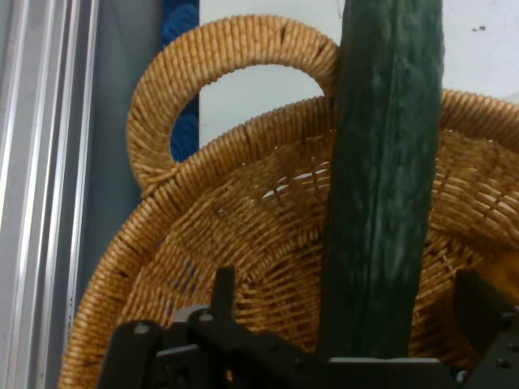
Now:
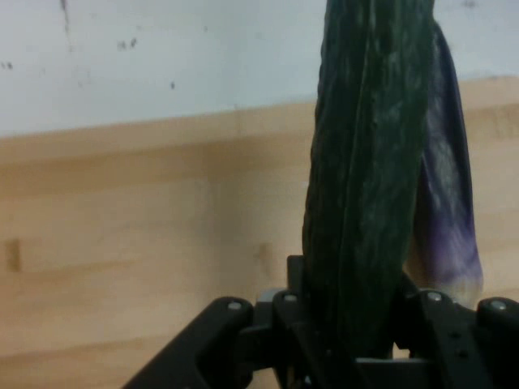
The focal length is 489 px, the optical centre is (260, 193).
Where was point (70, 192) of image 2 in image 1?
out of view
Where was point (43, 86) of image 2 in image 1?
out of view
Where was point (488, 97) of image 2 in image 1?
out of view
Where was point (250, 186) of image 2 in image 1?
out of view
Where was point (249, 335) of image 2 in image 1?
moved
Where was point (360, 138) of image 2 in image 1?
moved
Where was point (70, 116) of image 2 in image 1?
out of view
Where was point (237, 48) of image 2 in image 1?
out of view
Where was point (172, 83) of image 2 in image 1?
out of view
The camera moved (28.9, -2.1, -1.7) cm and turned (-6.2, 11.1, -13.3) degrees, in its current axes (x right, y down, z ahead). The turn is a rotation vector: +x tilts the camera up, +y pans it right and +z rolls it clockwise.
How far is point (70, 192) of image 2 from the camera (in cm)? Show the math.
In image 1: out of view, so can't triangulate
Estimated depth: about 32.0 cm
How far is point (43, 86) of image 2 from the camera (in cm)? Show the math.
In image 1: out of view, so can't triangulate
Estimated depth: about 34.9 cm
